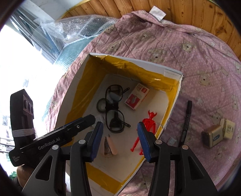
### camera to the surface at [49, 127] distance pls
About 38.9cm.

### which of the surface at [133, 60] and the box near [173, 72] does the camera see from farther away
The surface at [133, 60].

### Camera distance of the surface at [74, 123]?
About 13.1cm.

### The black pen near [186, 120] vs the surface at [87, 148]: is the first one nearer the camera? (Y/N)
N.

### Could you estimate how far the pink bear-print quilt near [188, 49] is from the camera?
About 21.5cm.

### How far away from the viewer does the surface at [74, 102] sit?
About 23.7cm.

